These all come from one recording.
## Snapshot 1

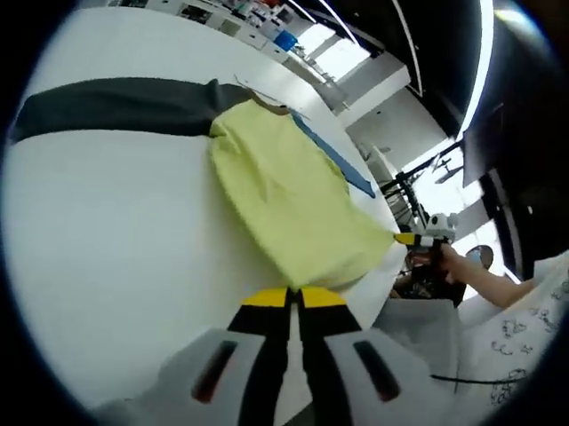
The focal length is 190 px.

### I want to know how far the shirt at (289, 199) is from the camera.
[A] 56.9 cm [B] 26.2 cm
[B] 26.2 cm

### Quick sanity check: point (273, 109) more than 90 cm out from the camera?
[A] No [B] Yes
[A] No

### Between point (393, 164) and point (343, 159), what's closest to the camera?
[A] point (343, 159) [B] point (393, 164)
[A] point (343, 159)

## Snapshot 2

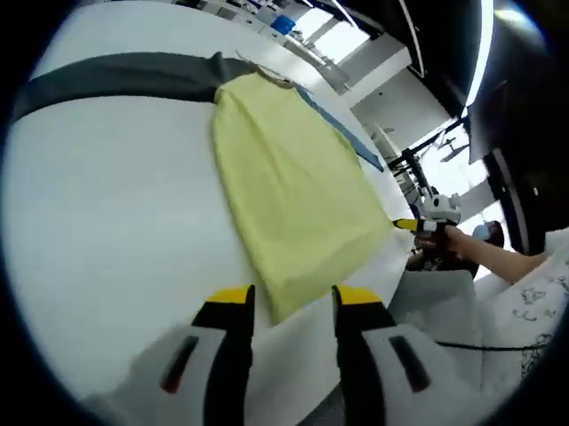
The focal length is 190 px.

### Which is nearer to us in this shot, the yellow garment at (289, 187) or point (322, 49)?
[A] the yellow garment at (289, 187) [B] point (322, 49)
[A] the yellow garment at (289, 187)

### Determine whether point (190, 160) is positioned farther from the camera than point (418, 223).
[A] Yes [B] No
[B] No

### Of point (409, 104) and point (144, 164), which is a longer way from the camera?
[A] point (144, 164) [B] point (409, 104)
[B] point (409, 104)

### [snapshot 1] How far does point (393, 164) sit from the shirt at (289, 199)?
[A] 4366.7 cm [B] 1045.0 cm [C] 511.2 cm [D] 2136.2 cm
[C] 511.2 cm

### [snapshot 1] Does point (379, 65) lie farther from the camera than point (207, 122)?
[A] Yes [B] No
[A] Yes

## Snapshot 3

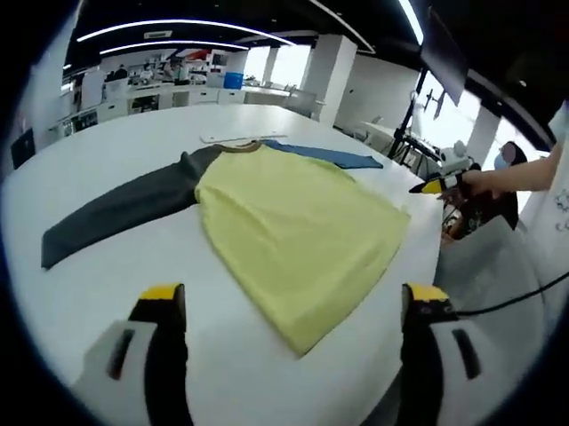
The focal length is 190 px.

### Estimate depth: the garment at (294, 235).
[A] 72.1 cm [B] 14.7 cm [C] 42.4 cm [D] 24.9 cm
[D] 24.9 cm

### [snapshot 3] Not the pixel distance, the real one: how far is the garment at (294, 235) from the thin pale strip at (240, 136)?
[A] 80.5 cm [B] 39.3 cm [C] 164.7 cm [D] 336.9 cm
[B] 39.3 cm

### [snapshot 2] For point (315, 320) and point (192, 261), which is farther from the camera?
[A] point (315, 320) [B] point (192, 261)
[A] point (315, 320)

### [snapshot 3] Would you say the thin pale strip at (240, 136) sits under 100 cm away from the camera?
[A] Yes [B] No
[A] Yes

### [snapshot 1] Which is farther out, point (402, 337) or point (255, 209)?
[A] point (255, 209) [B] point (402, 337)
[B] point (402, 337)

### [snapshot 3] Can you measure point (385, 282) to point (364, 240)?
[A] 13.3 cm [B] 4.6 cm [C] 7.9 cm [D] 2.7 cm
[C] 7.9 cm

